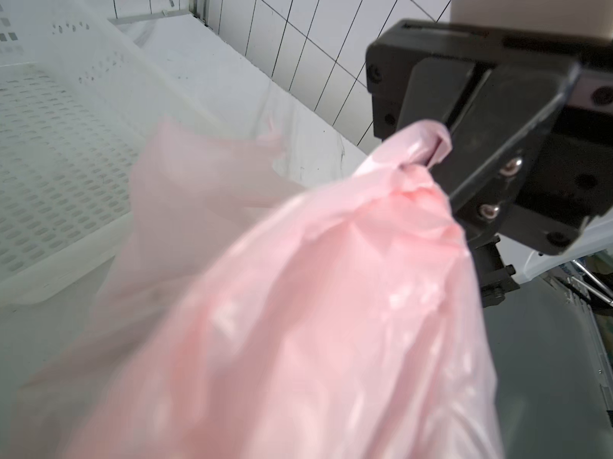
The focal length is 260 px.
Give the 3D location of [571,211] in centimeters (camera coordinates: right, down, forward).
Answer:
(10.3, -0.7, 9.0)

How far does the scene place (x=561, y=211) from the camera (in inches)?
3.63

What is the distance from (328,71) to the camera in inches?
23.29

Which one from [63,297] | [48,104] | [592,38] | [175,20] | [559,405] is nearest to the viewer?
[592,38]

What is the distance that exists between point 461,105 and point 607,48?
0.039 m

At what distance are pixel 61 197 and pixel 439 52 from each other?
14.78 inches

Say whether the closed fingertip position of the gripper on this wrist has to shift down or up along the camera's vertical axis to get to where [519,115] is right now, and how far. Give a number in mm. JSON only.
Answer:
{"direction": "up", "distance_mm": 82}

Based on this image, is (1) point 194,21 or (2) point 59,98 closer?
(2) point 59,98

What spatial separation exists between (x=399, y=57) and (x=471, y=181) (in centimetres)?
6.0

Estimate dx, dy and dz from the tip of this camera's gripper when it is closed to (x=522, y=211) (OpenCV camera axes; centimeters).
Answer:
(8.1, -5.8, 0.6)

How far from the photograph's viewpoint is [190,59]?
0.522 meters

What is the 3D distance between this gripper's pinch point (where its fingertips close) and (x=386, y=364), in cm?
5.0

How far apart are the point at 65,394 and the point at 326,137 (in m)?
0.534

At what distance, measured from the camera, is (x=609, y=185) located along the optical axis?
78 millimetres

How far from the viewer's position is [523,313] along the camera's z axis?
0.544 m

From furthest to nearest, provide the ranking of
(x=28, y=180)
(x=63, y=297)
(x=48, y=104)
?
(x=48, y=104)
(x=28, y=180)
(x=63, y=297)

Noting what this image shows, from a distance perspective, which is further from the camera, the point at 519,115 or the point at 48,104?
the point at 48,104

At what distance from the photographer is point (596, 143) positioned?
7.5 cm

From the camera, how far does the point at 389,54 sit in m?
0.101

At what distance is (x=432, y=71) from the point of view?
0.088m

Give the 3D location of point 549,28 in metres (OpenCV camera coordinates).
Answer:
(0.076, -0.059, 0.074)

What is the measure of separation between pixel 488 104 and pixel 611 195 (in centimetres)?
5.5

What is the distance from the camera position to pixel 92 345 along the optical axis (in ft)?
0.836

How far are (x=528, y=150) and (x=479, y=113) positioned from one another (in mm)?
19

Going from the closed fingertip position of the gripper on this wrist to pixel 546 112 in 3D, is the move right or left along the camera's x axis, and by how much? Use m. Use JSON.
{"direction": "right", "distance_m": 0.059}

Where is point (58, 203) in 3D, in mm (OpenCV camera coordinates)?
(-259, -26, 298)
